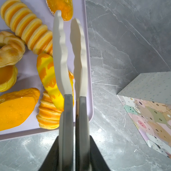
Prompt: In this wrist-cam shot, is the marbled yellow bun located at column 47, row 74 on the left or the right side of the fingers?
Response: left

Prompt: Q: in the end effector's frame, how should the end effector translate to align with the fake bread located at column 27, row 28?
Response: left: 3.9 inches, then up: 4.0 inches

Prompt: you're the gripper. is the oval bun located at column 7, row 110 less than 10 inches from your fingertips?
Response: yes

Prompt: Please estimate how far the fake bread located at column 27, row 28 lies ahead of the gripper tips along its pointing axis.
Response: 7.0 inches

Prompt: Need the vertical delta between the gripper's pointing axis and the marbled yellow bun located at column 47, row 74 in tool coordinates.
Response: up: 1.0 inches

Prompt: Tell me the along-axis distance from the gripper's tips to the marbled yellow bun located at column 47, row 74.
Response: 4.4 inches

